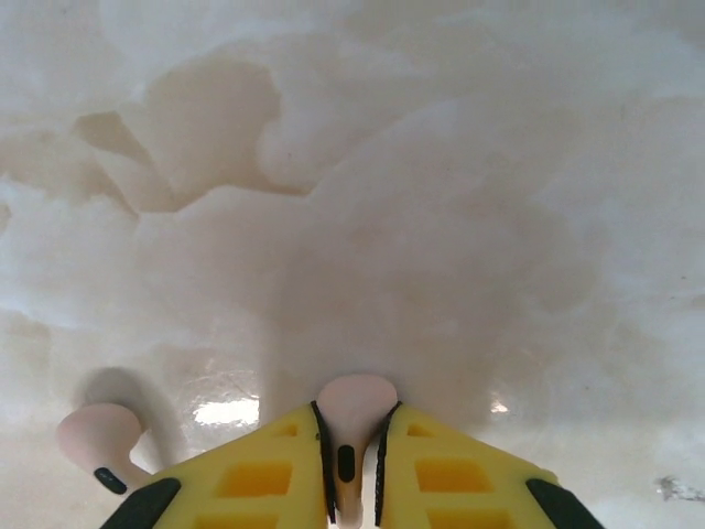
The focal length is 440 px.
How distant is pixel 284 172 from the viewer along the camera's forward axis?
83mm

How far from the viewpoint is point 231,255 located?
88 millimetres

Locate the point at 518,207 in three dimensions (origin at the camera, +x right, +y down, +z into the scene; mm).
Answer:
(32, -12, 83)

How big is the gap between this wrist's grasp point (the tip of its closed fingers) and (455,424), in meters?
0.022

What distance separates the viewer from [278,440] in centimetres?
7.6

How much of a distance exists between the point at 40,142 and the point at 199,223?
0.035 metres

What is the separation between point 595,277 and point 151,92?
0.093m

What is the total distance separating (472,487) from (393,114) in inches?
2.62

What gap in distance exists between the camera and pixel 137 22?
78 millimetres

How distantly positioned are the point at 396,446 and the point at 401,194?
46mm

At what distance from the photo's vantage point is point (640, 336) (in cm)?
8.8

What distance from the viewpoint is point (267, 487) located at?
0.236 feet

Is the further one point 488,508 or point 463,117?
point 463,117

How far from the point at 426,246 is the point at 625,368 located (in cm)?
5.0

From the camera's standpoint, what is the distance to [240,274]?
0.291 ft

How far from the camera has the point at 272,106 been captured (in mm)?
81

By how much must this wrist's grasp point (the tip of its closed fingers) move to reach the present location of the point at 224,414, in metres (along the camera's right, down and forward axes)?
(-0.029, -0.003, 0.003)

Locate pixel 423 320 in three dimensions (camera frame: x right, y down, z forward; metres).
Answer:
(0.015, 0.010, 0.089)

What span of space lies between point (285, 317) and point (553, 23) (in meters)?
0.074

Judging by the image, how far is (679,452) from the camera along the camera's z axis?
9.4 cm

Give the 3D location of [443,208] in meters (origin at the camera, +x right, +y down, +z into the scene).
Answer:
(0.017, -0.012, 0.084)

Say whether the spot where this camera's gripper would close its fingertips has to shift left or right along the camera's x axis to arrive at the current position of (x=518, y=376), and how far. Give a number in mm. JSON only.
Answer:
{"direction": "right", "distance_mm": 34}

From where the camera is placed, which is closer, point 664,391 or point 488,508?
point 488,508
